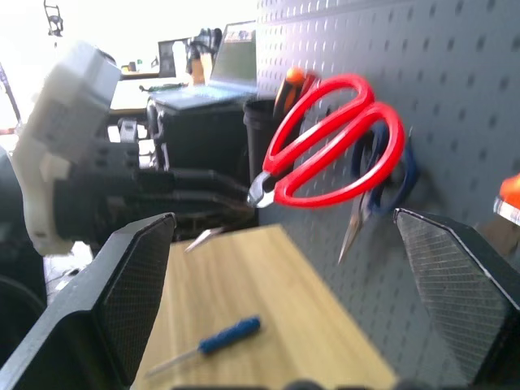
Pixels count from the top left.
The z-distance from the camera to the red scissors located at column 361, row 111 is 19 centimeters.
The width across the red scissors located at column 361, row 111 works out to 8 centimeters.
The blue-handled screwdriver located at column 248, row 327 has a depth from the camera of 40 centimeters.
